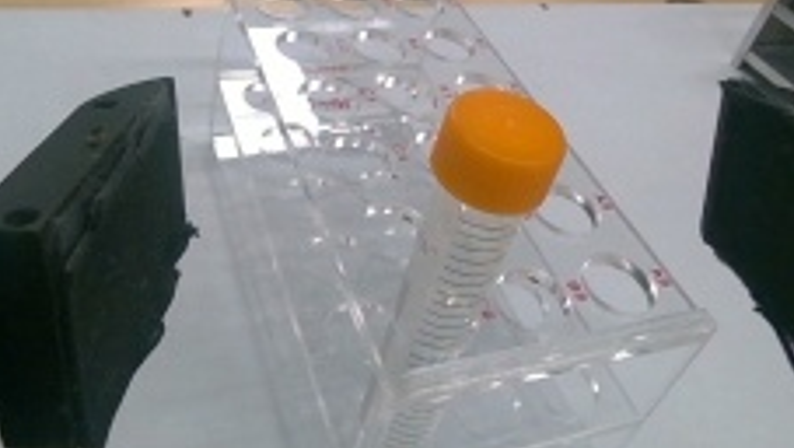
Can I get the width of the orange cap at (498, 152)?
About 20 millimeters
